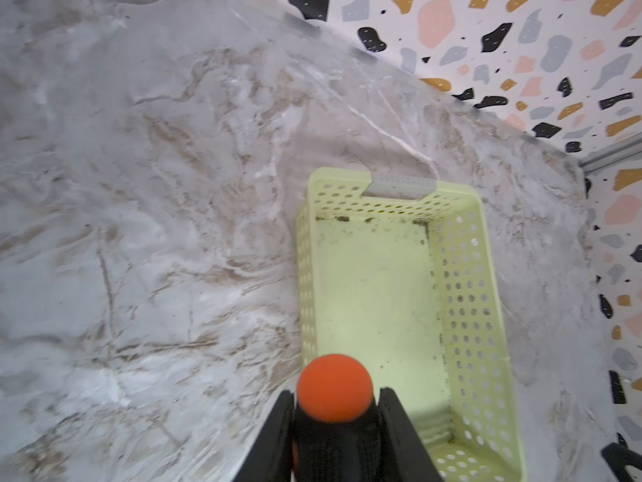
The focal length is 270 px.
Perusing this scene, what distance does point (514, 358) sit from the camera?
1.251 ft

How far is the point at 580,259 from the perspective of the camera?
0.489 meters

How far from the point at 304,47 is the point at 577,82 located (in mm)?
444

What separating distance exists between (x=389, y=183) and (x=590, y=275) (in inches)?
20.41

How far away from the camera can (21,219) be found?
232 millimetres

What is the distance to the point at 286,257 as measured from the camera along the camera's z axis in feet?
0.971

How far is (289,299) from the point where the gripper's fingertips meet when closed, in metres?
0.199

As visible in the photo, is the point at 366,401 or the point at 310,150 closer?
the point at 366,401

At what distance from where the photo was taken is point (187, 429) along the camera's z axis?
236mm

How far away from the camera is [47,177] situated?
24.3 centimetres

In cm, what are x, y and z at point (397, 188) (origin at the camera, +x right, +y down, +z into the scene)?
(7.7, -4.8, 27.1)

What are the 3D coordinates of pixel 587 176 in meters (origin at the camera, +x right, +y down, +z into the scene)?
(0.611, -0.138, 0.594)

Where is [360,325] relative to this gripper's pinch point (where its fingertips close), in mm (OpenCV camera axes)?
(43, 36, 214)

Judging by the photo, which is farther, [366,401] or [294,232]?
[294,232]

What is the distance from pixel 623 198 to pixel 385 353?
63.0 cm

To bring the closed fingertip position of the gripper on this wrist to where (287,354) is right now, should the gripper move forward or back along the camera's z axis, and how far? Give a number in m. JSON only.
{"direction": "forward", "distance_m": 0.183}

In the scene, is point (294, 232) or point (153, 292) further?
point (294, 232)

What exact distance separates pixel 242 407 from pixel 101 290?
157 millimetres

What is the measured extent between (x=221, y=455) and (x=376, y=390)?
16.3 centimetres

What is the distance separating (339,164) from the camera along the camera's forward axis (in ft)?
1.133

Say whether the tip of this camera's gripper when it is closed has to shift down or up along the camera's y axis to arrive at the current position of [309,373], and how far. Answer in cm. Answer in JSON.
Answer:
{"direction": "up", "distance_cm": 1.7}

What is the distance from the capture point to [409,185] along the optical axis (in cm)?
27.0

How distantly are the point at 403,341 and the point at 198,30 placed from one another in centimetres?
40.8

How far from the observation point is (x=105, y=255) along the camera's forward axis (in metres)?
0.244

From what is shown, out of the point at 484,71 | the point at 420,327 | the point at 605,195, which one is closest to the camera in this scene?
the point at 420,327

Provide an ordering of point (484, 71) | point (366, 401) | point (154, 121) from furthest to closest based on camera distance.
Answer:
point (484, 71) > point (154, 121) > point (366, 401)

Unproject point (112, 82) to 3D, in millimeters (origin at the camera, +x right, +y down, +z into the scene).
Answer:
(-199, -141, 277)
